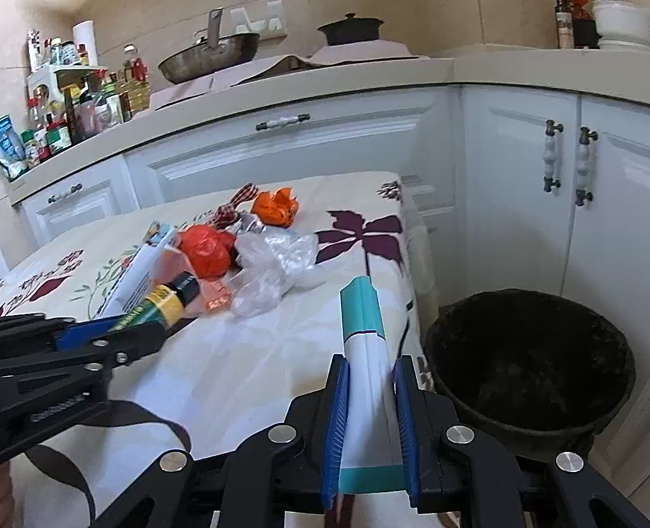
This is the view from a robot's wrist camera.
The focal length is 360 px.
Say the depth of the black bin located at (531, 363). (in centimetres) About 47.3 centimetres.
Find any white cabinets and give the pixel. (632, 207)
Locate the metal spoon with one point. No metal spoon in view.
